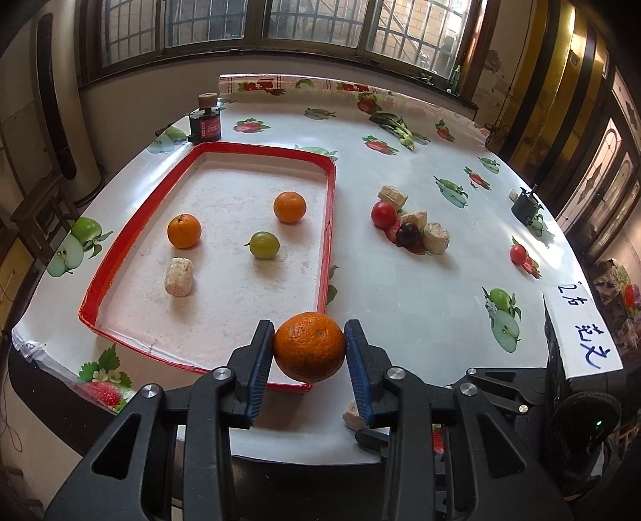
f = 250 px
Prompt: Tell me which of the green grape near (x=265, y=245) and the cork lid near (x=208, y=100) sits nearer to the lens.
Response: The green grape

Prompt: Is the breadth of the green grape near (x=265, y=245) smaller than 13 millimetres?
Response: No

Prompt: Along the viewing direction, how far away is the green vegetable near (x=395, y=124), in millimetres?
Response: About 517 millimetres

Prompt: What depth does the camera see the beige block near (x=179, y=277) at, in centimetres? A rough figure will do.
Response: About 18 centimetres

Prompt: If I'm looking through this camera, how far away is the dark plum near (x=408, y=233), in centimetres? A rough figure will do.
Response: About 26 centimetres

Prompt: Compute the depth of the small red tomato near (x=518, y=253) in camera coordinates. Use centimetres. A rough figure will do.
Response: About 28 centimetres

